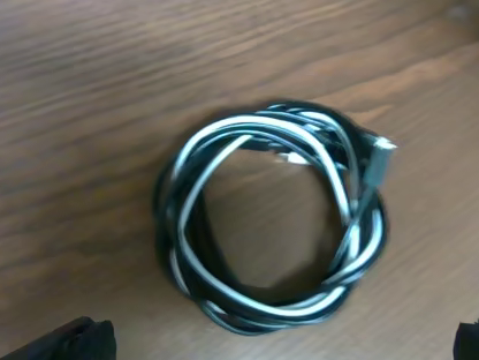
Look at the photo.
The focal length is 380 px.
Query: Would you say the small metal plug seen at (382, 152) is left or right of the gripper?
Result: right
Query: Would moving the gripper 20 cm in its pointing direction leave it still before the small metal plug seen at (382, 152)? Return a boolean.
Result: false
Query: Please tell me if, in the camera image, the end effector must shift up or down to be aimed at the small metal plug seen at (382, 152).
Result: up
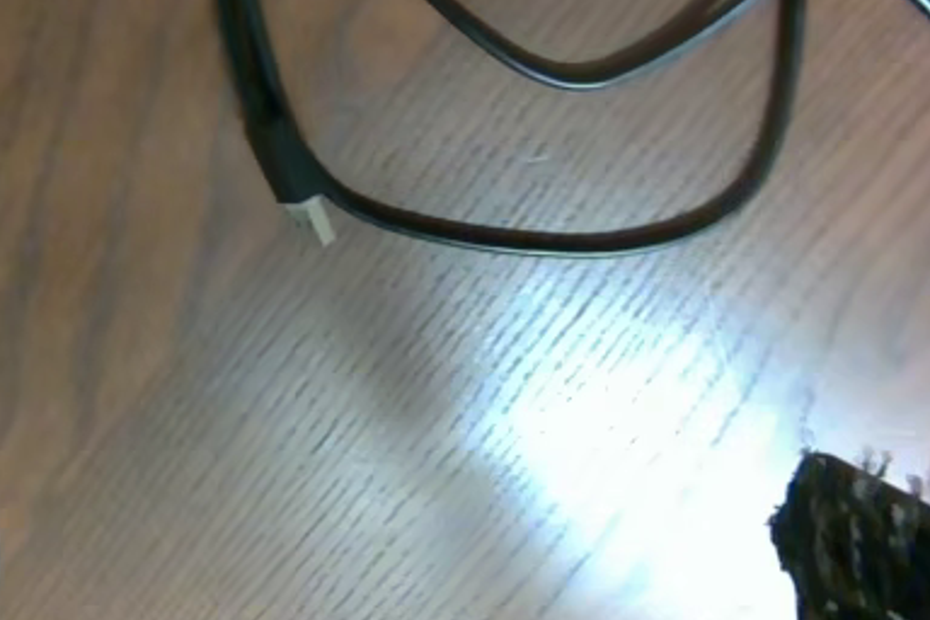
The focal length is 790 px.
Query: Would you say the small plug seen at (294, 165) is left or right of the gripper?
Result: left
Query: Would moving the gripper 5 cm in its pointing direction leave it still before the small plug seen at (294, 165)? Return a boolean.
Result: true
Query: Please tell me if, in the camera image, the end effector must shift up or down to be aimed at the small plug seen at (294, 165).
Result: up
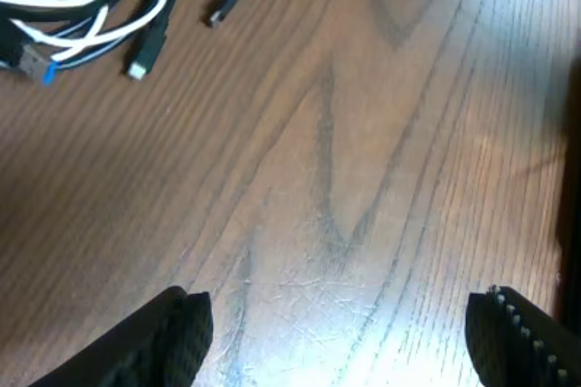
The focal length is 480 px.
Query: Would you say the coil seen at (91, 22) is left or right of the gripper?
Result: left
Query: Would moving the gripper 23 cm in its pointing direction leave it still before the blue-tipped plug seen at (34, 67)? Return a boolean.
Result: false
Query: Please tell me if, in the camera image, the end effector must shift up or down to be aimed at the blue-tipped plug seen at (34, 67).
Result: up
